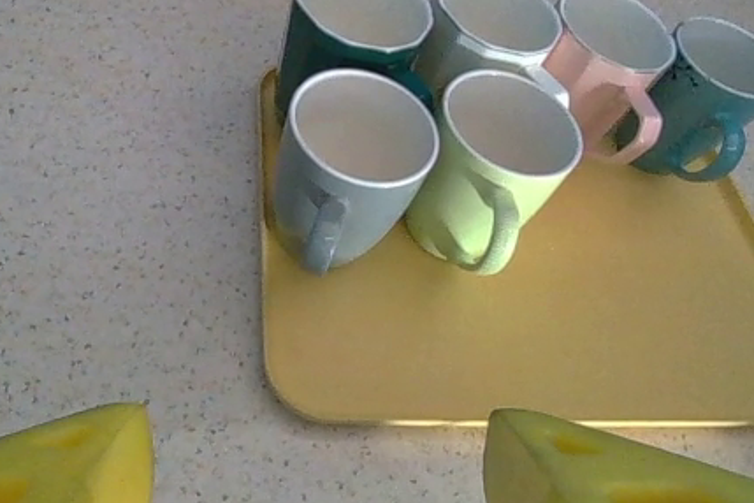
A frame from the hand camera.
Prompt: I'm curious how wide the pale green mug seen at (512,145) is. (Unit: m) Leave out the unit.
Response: 0.070

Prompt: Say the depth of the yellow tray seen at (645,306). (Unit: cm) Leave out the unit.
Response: 45.2

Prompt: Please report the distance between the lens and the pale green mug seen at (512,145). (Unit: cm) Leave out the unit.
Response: 39.7

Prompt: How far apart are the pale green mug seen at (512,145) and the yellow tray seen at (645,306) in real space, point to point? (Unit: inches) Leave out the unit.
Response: 6.2

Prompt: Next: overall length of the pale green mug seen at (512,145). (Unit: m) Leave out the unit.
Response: 0.119

